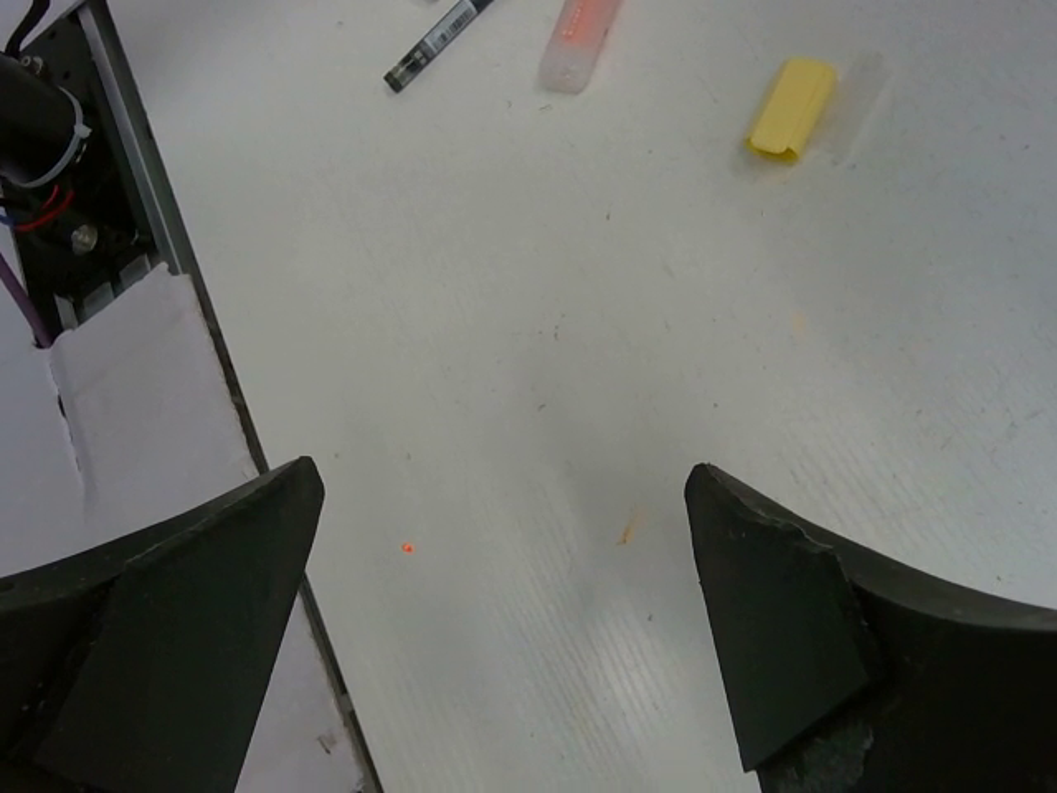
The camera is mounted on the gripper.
The camera is separated from the pale yellow marker seen at column 801, row 91 by 25.5 centimeters.
The pale yellow marker seen at column 801, row 91 is roughly 2.1 centimeters across.
